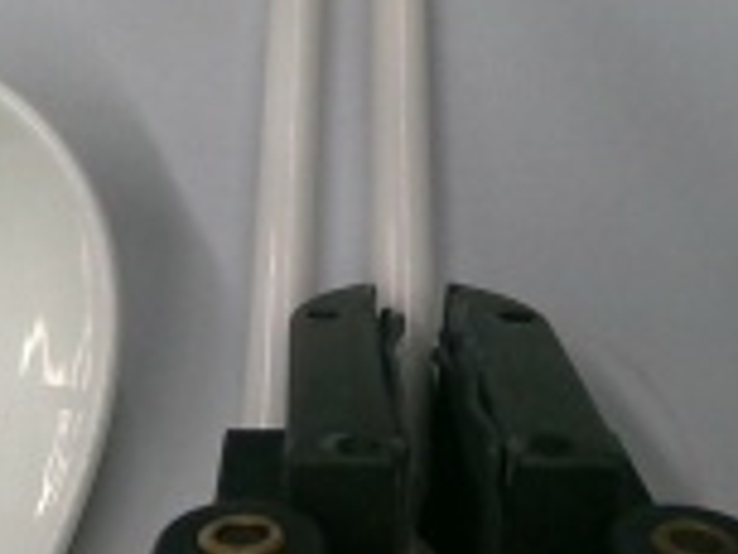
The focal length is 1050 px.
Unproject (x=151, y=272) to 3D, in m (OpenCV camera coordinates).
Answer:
(-0.024, -0.001, 0.115)

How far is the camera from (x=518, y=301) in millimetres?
106

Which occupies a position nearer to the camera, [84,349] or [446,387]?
[446,387]

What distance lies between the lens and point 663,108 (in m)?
0.12

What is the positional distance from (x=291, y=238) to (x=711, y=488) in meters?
0.05

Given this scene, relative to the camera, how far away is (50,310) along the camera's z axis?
11.4 cm

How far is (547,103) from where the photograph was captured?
0.400ft

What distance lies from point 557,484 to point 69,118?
7.7cm

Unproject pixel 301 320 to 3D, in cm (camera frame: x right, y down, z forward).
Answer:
(-0.6, 0.4, 9.7)

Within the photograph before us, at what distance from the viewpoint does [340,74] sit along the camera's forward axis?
0.12 metres

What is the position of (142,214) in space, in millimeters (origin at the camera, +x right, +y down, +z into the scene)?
(-26, -7, 117)

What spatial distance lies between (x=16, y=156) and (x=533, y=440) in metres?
0.06

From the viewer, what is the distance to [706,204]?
119mm

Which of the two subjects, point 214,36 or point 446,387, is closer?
point 446,387

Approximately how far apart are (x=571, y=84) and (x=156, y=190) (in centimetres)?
4.9

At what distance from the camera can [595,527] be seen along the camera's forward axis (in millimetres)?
69

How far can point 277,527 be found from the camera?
66 mm

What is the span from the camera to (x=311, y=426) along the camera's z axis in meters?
0.07

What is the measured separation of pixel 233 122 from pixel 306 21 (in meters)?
0.01

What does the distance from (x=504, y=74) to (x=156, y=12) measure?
1.64 inches
